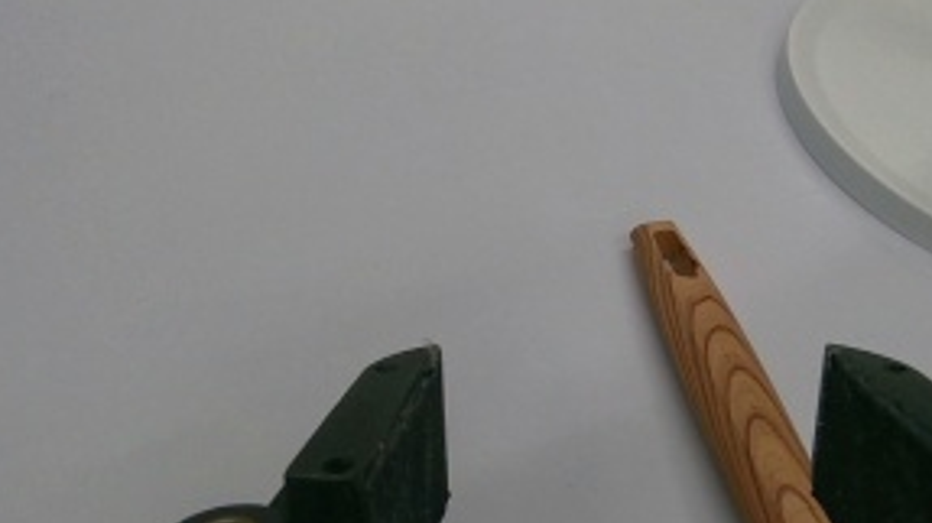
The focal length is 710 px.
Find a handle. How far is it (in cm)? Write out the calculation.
Location: (748, 430)
Edges: (704, 428), (775, 395)
Size in the image = √((775 - 704)² + (428 - 395)²) = 78 px
Actual size ≈ 2.0 cm
Distance from the camera = focal length × actual size / size in the image = 710 × 2.0 / 78 = 18.2 cm
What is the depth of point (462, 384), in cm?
19.6
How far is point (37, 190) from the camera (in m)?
0.23
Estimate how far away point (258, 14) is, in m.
0.29
